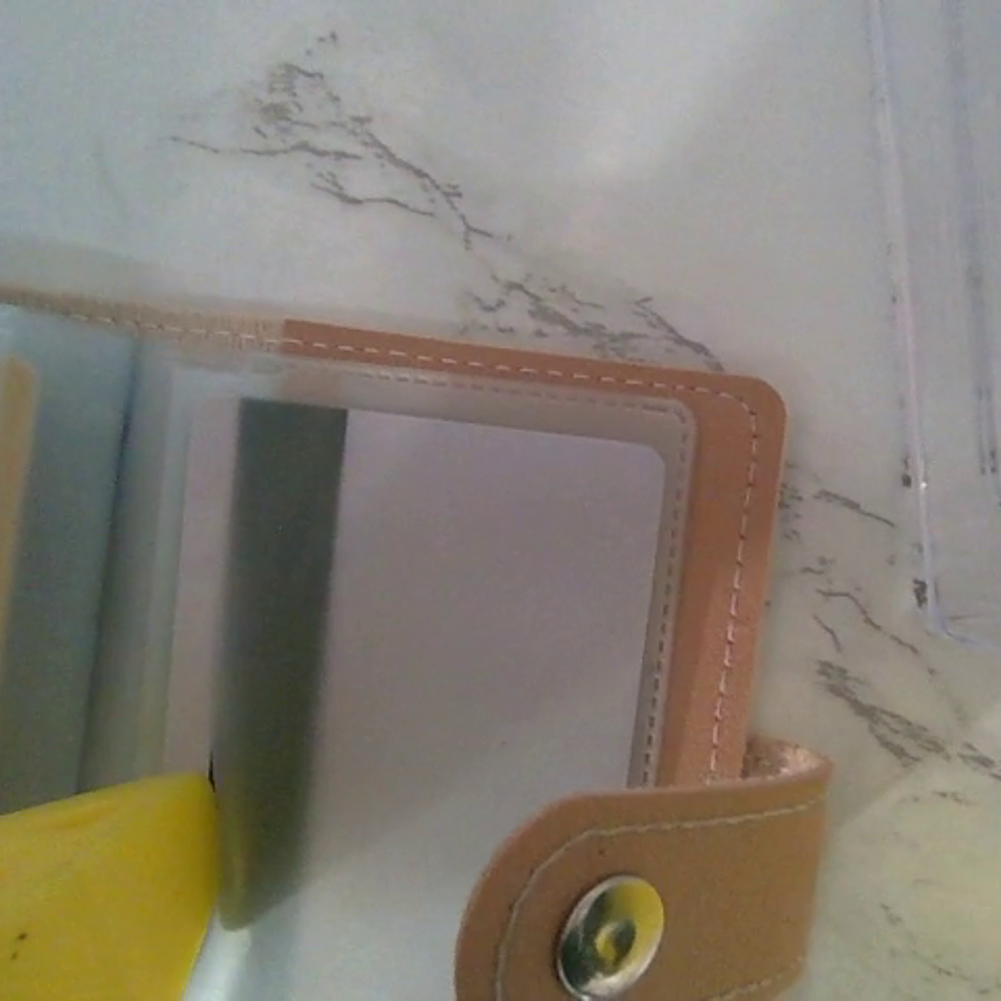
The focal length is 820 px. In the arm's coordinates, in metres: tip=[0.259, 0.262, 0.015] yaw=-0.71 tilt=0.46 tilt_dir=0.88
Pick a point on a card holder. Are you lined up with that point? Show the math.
Card holder: at (436, 589)
Spot straight below the gripper: (628, 824)
Offset right in the picture ~ -0.021 m
Offset up in the picture ~ 0.026 m
Picture right, in the arm's axes = (cos(yaw), sin(yaw)) = (cos(-0.71), sin(-0.71)) = (0.758, -0.652)
Picture up, in the arm's axes = (-sin(yaw), cos(yaw)) = (0.652, 0.758)
Move = offset right * picture right + offset up * picture up = -0.021 * (0.758, -0.652) + 0.026 * (0.652, 0.758) = (0.001, 0.033) m
Target = tip + move = (0.259, 0.262) + (0.001, 0.033) = (0.260, 0.295) m
Distance to move = sqrt(0.001**2 + 0.033**2) = 0.033 m
Lined up (within 0.02 m)? 0.033 >= 0.02, so no
